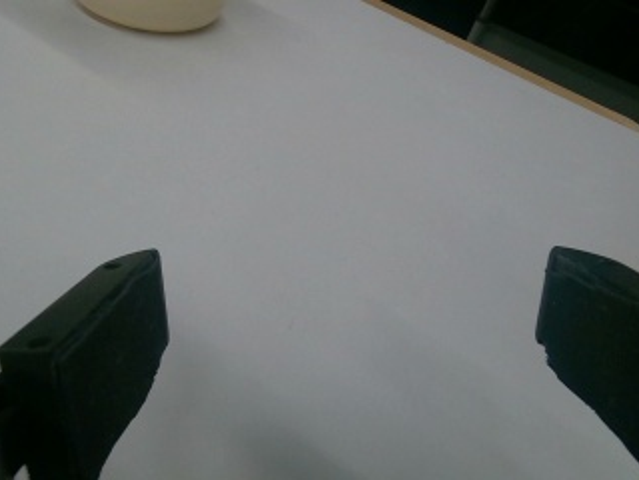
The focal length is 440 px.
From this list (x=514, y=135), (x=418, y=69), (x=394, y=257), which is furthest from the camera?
(x=418, y=69)

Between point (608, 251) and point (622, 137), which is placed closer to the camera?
point (608, 251)

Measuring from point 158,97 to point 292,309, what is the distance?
0.486 ft

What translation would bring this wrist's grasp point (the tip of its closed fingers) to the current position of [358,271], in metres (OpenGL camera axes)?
(0.009, -0.007, -0.073)

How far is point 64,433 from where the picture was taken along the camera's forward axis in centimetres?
6.0

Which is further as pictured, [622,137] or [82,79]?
[622,137]

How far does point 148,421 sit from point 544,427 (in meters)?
0.136

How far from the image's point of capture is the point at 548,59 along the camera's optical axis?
5.237ft

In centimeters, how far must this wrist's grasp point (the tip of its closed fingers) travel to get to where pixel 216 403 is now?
6.2

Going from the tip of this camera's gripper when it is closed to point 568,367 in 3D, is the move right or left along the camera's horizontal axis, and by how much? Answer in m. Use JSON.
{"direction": "right", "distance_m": 0.042}

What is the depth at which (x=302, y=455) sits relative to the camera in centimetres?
12.9

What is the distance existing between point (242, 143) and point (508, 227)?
149 millimetres

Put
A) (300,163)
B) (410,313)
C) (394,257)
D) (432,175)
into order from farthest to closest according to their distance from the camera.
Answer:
(432,175) → (300,163) → (394,257) → (410,313)

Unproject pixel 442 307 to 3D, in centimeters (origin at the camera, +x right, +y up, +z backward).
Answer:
(5.2, -2.8, -18.4)

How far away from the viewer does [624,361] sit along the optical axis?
0.240ft

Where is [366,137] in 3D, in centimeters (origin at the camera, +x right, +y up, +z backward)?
(2.8, 6.2, -26.1)

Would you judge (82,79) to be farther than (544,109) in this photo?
No

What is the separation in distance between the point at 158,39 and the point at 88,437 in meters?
0.276

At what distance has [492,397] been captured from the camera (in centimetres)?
16.0

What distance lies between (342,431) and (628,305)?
92 millimetres

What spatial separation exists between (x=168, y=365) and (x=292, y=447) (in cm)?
4.6

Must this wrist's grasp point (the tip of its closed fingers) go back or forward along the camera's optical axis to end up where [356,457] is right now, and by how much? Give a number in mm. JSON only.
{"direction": "forward", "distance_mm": 20}

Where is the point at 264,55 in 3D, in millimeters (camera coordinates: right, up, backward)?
(-38, 128, -300)

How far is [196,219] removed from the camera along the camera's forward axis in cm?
18.1

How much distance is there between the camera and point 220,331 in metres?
0.149

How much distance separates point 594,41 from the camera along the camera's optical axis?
150.3 cm

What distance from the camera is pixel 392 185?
0.234m
